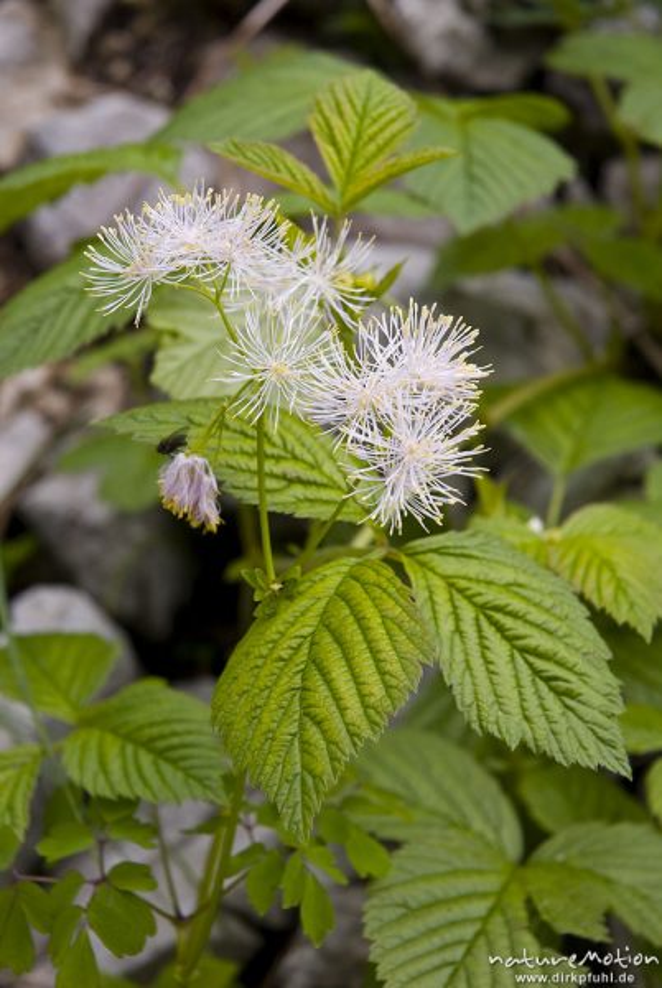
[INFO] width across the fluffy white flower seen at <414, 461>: 24 mm.
